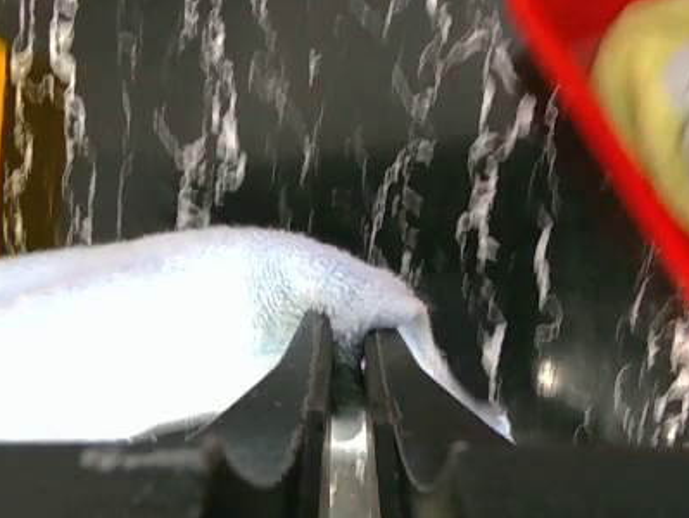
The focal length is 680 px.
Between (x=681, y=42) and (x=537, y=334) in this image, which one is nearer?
(x=681, y=42)

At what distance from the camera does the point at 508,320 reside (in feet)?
1.511

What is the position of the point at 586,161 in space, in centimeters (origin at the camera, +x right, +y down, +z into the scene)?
(16.4, -6.6, 45.2)

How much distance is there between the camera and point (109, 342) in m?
0.175

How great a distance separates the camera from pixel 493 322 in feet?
1.519

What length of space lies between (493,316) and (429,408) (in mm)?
383

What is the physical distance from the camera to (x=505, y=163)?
1.528ft

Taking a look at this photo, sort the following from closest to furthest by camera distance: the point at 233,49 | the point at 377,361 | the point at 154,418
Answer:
the point at 377,361 → the point at 154,418 → the point at 233,49

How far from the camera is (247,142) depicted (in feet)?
1.689

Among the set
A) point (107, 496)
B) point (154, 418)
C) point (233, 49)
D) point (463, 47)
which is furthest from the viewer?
point (233, 49)

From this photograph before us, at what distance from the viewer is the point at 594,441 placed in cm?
44.3

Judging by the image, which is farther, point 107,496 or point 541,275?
point 541,275

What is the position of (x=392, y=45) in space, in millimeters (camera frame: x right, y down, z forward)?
(35, -156, 489)

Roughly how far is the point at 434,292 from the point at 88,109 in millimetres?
318

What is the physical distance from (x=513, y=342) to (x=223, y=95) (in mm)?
284

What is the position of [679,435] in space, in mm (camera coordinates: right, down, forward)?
(215, 113, 430)

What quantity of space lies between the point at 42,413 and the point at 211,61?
0.397 m

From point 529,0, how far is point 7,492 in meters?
0.410

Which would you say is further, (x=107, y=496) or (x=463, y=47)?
(x=463, y=47)

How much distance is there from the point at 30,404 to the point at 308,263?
0.090m

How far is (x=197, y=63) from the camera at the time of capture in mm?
529

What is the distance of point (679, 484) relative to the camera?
1.29 inches

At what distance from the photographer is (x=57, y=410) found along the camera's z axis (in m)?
0.180
